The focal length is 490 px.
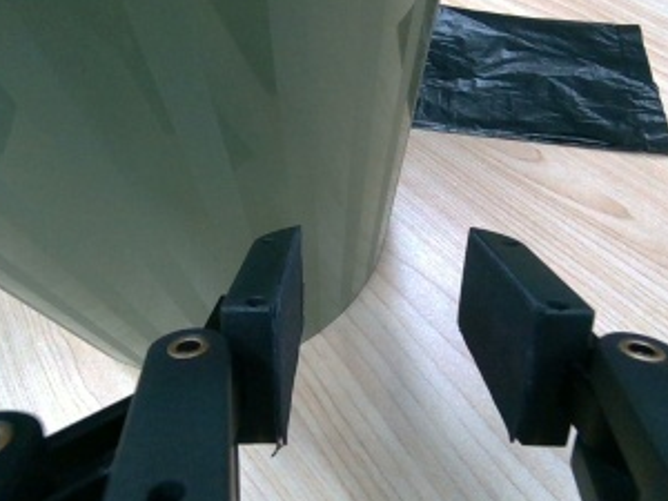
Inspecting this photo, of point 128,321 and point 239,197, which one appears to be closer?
point 239,197

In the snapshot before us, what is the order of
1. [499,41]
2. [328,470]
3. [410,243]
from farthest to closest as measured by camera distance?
1. [499,41]
2. [410,243]
3. [328,470]

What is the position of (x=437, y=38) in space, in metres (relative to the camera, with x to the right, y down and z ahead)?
(0.068, -0.138, 0.314)

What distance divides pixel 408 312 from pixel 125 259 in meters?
0.120

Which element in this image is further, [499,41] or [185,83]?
[499,41]

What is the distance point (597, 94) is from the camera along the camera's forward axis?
27.7 cm

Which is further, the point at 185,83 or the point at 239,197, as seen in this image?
the point at 239,197

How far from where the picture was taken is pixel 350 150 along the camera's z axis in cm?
11.7

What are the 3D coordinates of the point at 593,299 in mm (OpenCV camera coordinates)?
(109, 21, 203)

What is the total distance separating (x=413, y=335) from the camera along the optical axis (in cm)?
19.8

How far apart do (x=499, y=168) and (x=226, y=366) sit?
0.216 meters

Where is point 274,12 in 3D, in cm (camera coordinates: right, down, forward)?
(-0.9, -3.5, 7.0)

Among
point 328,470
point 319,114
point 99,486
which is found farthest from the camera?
point 328,470

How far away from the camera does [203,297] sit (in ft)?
0.447

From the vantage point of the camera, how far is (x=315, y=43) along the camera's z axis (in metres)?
0.078

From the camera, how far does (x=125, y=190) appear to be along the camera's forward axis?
8.9 cm

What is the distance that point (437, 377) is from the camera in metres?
0.188

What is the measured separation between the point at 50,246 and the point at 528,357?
0.102 m

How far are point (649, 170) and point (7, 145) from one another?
0.271 meters

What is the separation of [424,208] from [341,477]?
0.416ft

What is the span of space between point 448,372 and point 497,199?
0.094 metres

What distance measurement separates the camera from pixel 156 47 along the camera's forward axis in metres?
0.065

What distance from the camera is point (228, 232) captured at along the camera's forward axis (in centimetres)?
10.8
